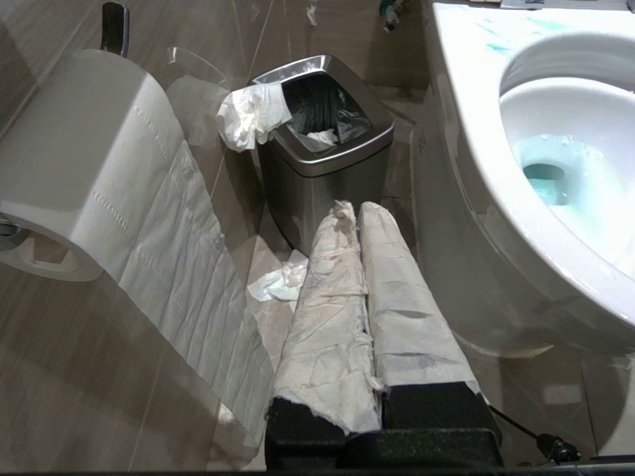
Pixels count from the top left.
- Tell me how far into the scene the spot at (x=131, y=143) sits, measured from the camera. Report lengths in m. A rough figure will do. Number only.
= 0.22
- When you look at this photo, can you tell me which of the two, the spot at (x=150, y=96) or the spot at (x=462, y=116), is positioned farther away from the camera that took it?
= spot at (x=462, y=116)
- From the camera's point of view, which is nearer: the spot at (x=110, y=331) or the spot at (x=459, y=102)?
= spot at (x=110, y=331)
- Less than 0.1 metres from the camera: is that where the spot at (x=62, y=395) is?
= No
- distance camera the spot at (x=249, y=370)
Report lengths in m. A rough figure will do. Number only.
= 0.49
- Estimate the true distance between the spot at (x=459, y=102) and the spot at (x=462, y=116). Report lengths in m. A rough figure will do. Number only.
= 0.02
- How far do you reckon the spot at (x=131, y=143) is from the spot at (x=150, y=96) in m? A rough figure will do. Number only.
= 0.03
